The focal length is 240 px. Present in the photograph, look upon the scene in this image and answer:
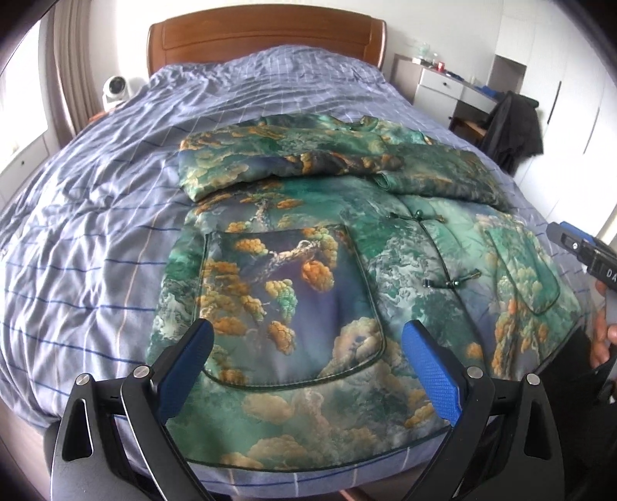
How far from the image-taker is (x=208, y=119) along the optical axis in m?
0.449

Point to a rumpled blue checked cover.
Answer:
[96, 192]

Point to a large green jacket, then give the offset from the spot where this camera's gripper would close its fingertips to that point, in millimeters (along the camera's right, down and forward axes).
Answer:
(385, 251), offset (74, -39, 84)

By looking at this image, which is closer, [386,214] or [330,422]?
[330,422]

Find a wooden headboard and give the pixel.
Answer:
(266,34)

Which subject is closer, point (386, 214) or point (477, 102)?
point (386, 214)

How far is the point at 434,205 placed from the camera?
0.281m

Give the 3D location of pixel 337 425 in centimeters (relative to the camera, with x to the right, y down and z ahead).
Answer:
(2.0, 11.1, 12.6)

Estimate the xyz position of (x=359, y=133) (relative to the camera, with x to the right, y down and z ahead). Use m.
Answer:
(0.095, -0.221, 0.384)

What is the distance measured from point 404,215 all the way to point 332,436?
233 mm

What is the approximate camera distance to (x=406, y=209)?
27.1 centimetres

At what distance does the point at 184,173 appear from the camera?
275mm

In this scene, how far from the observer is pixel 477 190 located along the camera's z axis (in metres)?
0.318

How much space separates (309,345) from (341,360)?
0.024 m

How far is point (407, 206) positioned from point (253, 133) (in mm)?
266

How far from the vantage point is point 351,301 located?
0.179 metres

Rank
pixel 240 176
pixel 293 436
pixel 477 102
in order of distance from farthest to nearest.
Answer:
pixel 477 102 → pixel 240 176 → pixel 293 436

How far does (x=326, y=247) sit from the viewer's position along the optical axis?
0.684 feet

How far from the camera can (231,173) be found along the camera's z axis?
26.5 centimetres

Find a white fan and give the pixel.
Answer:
(114,90)

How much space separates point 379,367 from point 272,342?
77mm
